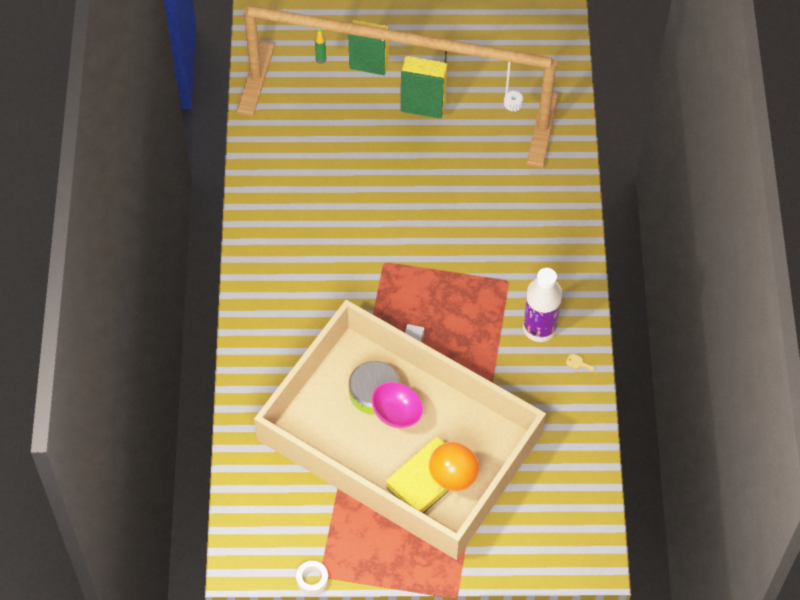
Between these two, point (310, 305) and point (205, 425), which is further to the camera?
point (205, 425)

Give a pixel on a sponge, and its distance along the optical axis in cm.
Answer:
(368, 52), 328.2 cm

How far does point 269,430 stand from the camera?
2.995 metres

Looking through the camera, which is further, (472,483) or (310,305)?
(310,305)

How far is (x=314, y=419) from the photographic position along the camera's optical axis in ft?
10.089

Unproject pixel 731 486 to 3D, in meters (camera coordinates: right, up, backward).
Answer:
(0.556, -0.313, -3.186)

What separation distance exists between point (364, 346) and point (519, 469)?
33.4 centimetres

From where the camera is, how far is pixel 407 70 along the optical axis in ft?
10.678

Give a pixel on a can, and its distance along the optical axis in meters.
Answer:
(368, 383), 3.070 meters

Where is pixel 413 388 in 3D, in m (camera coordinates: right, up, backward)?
(0.022, -0.145, -3.105)

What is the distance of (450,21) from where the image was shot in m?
3.494

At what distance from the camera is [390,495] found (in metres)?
2.930

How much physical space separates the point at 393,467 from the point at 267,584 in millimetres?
277

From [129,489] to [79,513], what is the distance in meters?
0.541

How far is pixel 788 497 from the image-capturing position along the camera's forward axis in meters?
2.740

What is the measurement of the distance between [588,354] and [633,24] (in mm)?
1657

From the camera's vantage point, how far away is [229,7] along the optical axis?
15.138 feet

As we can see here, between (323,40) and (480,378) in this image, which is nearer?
(480,378)

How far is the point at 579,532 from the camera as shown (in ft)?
9.788
